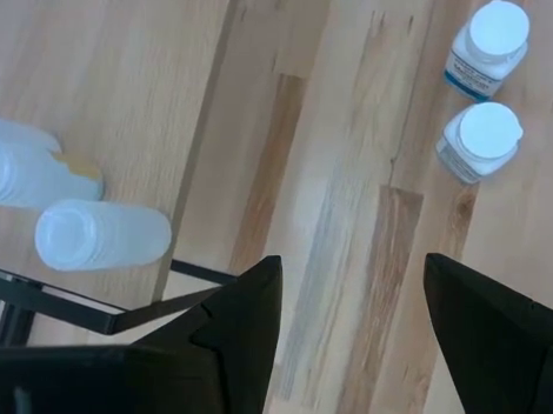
**Which direction, left or right, would you tug the white cap located at [491, 131] to get it farther from the middle of the image?**
right

**Does the white cap located at [491, 131] lie within pixel columns 0 to width / 2?**
no

